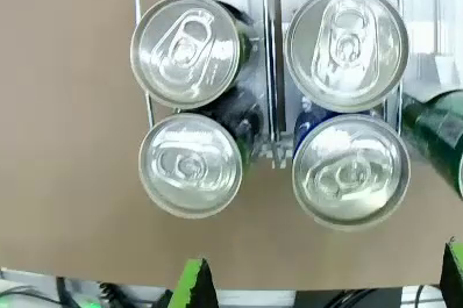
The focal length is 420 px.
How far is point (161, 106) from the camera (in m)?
0.32
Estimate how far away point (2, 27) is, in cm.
30.2
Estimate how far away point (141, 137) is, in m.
0.33
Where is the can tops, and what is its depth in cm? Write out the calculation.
Location: (350, 171)
Endpoints: (292, 176), (409, 166)
Size in the image = sqrt((409 - 292)^2 + (176 - 166)^2) = 117 px
Real size ≈ 5.1 cm
Depth = focal length * real size / size in the image = 420 * 5.1 / 117 = 18.3 cm
